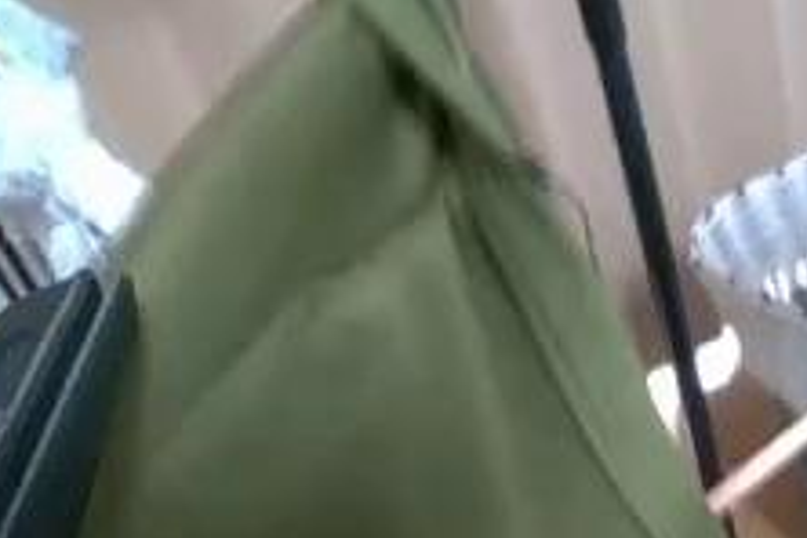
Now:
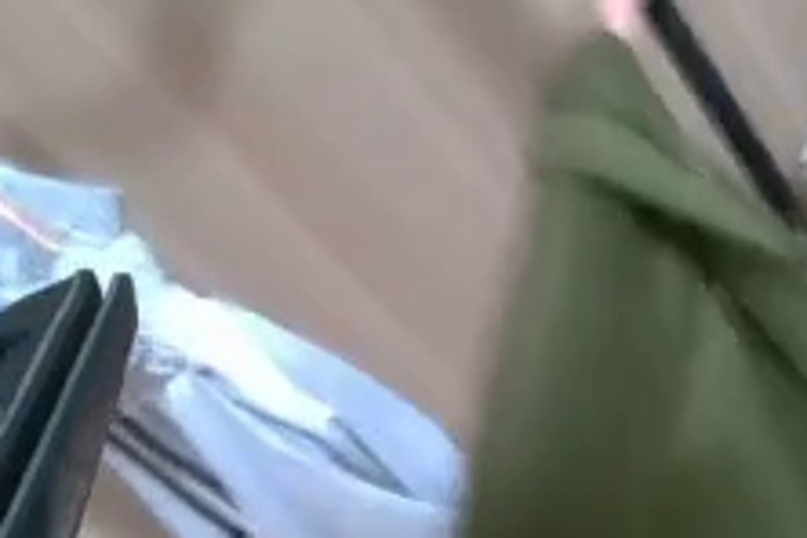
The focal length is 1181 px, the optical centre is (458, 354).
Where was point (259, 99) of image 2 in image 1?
[219, 4]
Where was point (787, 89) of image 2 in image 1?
[696, 165]
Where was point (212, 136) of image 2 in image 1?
[164, 21]
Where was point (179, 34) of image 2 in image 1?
out of view
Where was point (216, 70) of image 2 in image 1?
out of view
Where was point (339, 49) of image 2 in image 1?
out of view
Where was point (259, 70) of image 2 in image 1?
out of view
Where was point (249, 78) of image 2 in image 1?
out of view
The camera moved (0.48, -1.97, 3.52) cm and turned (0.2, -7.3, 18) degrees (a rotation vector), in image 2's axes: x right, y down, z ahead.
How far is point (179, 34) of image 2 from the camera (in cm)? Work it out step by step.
Same point in image 1: out of view, so can't triangulate
Depth by eye ≈ 69.8 cm
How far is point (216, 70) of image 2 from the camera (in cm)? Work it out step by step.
Same point in image 1: out of view, so can't triangulate
Depth by eye ≈ 71.9 cm
